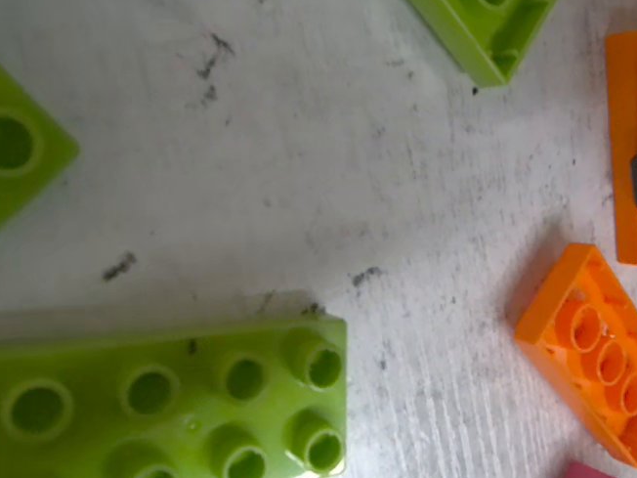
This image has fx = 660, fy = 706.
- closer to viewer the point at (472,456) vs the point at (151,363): The point at (151,363).
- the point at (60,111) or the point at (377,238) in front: The point at (60,111).
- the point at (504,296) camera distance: 17 cm.
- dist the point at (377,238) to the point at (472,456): 6 cm.
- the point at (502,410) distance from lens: 17 cm.
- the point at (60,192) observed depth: 12 cm.
